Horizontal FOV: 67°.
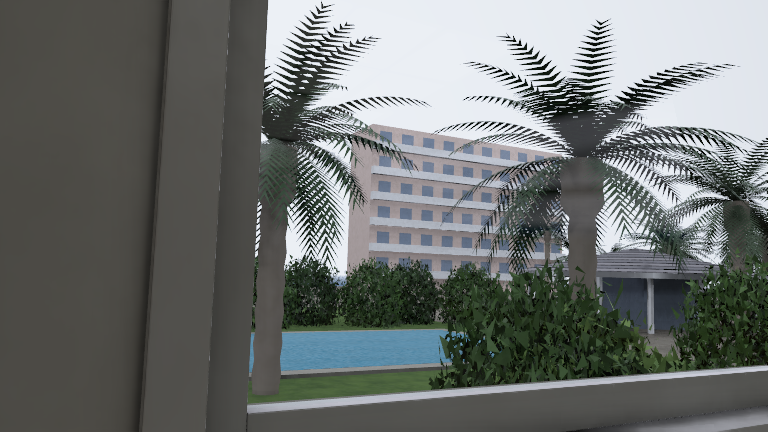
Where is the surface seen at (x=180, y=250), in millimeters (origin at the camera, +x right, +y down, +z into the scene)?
(-170, 29, 488)

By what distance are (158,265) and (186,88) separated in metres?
0.152

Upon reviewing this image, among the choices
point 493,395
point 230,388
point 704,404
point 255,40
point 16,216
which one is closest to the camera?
point 16,216

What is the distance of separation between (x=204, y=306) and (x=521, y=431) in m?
0.437

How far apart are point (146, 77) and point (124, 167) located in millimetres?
81

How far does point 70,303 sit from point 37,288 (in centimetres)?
2.6

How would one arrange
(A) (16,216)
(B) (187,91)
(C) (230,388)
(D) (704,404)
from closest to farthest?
(A) (16,216) < (B) (187,91) < (C) (230,388) < (D) (704,404)

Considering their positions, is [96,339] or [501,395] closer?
[96,339]

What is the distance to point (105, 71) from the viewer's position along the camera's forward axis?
49.0 centimetres

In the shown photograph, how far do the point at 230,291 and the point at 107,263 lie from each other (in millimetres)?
123

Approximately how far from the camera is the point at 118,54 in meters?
0.496

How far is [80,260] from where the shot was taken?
47.1 centimetres

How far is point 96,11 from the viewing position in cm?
49.0

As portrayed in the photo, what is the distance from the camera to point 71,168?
473 millimetres

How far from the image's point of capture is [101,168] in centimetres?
48.3

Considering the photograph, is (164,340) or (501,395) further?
(501,395)

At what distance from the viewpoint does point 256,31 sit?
0.601 m

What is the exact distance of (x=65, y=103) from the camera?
1.556 ft

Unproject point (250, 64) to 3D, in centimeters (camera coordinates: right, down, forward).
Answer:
(-13.6, -15.5, 59.5)

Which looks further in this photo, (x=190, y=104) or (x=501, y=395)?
(x=501, y=395)

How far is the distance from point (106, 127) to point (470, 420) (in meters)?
0.500

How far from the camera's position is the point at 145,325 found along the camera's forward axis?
1.606ft

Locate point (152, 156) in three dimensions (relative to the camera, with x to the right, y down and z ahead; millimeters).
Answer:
(-199, -51, 502)
